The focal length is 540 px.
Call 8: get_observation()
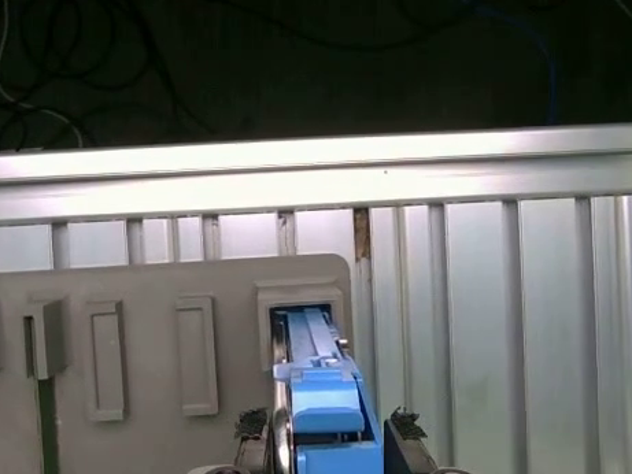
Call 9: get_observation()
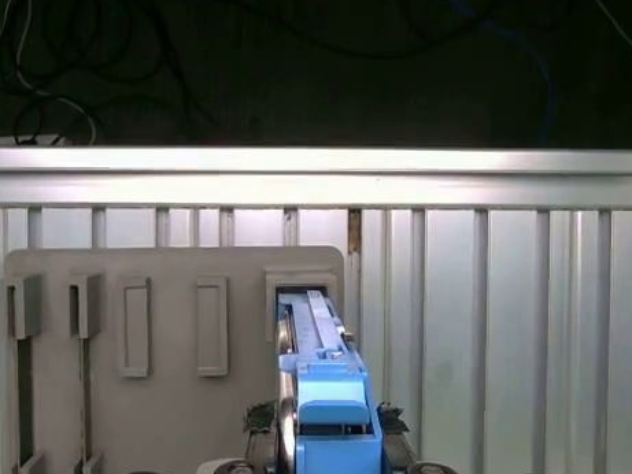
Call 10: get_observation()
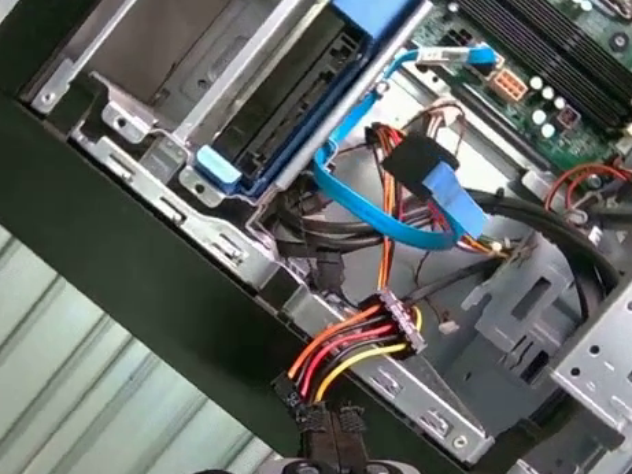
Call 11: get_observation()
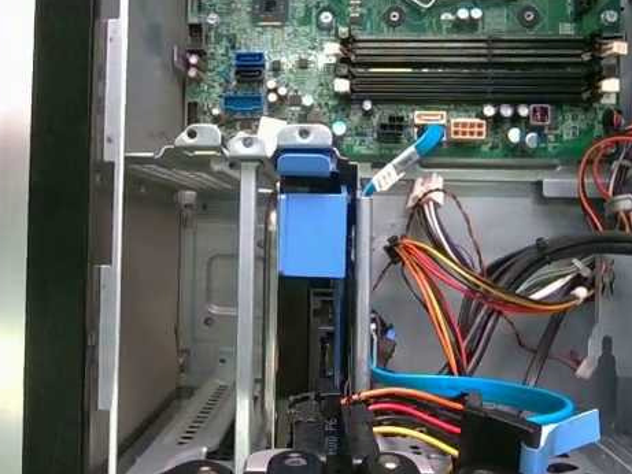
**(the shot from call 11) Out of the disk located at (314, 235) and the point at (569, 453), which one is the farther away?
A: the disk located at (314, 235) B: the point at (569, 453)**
B

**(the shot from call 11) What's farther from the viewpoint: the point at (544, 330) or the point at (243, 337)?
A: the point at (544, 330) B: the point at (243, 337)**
A

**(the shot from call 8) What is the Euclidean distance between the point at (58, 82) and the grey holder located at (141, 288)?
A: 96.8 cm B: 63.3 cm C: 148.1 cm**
A

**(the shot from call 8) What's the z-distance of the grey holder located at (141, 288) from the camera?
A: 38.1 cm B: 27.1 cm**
B

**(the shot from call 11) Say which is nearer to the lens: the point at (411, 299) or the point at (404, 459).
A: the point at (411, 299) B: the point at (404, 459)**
B

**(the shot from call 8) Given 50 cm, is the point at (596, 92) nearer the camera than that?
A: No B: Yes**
A

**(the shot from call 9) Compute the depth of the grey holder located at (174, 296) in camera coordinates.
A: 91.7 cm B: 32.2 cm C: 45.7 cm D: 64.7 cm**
B

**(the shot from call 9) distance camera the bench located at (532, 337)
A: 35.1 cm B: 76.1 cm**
A

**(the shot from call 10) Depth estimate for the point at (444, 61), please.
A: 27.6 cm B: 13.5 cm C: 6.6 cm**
A

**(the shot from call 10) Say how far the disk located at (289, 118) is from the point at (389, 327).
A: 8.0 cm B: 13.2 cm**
A

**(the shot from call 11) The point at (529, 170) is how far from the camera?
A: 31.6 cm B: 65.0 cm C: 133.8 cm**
A

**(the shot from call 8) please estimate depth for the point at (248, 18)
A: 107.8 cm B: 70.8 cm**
A

